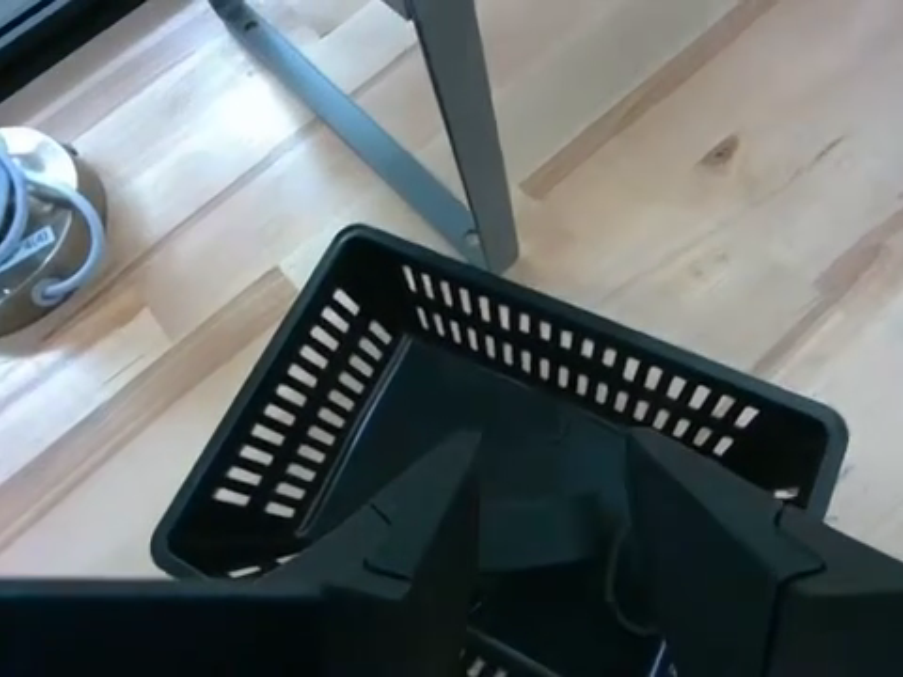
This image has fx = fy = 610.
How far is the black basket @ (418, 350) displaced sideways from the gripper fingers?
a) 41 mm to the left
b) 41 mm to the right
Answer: a
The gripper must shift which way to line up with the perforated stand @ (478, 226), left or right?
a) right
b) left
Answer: b
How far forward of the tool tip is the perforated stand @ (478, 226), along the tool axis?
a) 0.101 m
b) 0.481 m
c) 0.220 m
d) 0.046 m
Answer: a
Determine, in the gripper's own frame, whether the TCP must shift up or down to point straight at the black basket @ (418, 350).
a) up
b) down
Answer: b
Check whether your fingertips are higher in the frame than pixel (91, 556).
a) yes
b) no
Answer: a
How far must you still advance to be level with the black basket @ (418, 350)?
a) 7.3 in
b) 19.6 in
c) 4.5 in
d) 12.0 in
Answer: c
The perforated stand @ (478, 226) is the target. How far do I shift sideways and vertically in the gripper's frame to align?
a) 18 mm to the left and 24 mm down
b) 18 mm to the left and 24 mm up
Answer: b
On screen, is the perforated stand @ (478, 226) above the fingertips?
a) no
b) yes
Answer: b
